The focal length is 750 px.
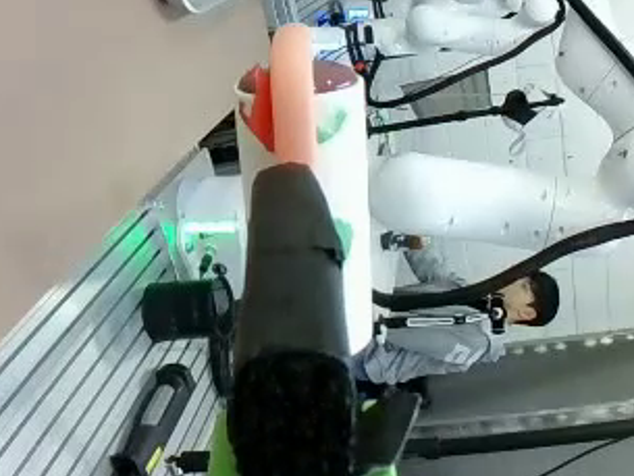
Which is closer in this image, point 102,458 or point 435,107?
point 102,458

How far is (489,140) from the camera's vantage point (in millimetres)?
3873

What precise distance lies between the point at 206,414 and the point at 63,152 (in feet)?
1.95

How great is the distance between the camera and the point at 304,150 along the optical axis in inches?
7.71

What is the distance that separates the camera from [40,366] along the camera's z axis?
709 mm

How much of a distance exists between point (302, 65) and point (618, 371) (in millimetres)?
4451

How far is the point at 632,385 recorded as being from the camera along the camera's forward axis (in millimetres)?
4034

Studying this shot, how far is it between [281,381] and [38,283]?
17.03 inches

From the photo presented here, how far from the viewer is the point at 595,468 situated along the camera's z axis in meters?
3.52

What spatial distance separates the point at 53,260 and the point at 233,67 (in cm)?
53.2

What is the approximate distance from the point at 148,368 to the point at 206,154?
379mm

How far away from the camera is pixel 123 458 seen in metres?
0.83

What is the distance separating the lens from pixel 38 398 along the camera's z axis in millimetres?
697

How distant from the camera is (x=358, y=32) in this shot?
89.88 inches

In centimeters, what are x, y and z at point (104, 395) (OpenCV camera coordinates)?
(-24.4, 18.0, 82.5)

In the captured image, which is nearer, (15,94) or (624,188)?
(15,94)

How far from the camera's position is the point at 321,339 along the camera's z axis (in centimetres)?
12.0

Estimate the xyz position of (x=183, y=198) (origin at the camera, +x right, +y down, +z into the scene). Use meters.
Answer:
(-0.197, -0.059, 1.099)

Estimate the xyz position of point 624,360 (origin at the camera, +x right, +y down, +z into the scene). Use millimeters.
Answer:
(1879, 738, 4281)

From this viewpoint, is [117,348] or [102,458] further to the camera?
[117,348]

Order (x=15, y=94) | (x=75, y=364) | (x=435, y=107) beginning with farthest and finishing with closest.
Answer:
1. (x=435, y=107)
2. (x=75, y=364)
3. (x=15, y=94)

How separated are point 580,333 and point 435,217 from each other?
13.006 feet

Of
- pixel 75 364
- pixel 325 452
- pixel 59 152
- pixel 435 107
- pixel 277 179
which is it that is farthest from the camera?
pixel 435 107
